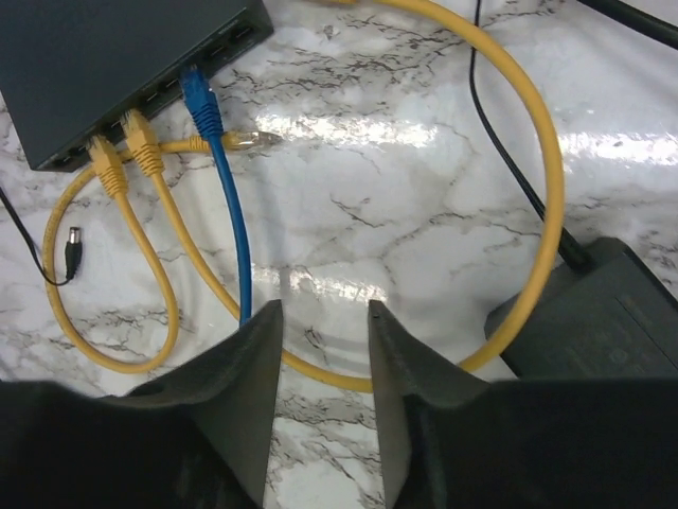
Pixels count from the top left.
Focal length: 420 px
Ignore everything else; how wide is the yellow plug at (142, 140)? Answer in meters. The true width of the yellow plug at (142, 140) is 0.015m.
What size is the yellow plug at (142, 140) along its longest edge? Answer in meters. The longest visible dimension of the yellow plug at (142, 140) is 0.036m.
